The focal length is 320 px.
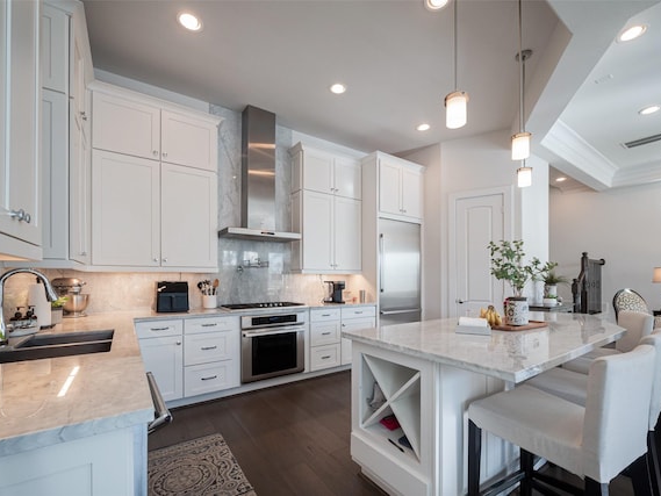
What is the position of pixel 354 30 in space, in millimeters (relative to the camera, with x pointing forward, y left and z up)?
(2439, -189, 1662)

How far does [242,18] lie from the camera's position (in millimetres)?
2341

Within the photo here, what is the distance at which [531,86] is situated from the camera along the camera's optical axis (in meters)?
2.90

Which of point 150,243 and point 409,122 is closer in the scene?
point 150,243

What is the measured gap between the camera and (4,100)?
2.90 ft

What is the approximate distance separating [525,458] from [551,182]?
234 inches

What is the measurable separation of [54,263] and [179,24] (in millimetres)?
1915

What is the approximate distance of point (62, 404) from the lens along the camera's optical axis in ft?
2.94

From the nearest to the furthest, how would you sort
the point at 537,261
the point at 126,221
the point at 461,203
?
1. the point at 537,261
2. the point at 126,221
3. the point at 461,203

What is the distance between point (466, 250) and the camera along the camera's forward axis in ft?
14.2

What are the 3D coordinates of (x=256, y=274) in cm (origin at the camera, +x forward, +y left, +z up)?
(392, 90, -33)

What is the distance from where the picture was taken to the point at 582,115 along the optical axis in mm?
3694

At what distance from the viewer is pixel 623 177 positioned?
221 inches

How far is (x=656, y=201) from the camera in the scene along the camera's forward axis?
5.48m

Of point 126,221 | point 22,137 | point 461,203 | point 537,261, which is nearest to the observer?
point 22,137

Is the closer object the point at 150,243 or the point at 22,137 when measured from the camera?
the point at 22,137

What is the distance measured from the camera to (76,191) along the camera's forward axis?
6.28 feet

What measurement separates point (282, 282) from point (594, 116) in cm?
424

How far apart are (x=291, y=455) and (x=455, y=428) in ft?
4.06

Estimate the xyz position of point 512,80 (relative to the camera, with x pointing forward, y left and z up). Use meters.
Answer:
(3.03, -1.75, 1.60)

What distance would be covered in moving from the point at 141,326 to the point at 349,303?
2.33 meters

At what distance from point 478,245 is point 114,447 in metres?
4.29

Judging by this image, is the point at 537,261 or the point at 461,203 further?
the point at 461,203
